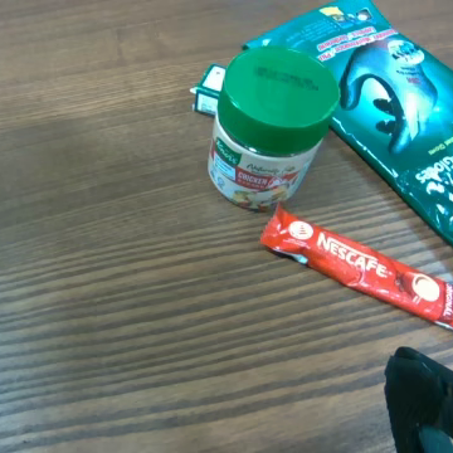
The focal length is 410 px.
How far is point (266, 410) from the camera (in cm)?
22.1
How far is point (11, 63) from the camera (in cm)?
35.0
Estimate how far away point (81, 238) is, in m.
0.269
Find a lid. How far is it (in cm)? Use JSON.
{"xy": [279, 96], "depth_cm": 22.3}
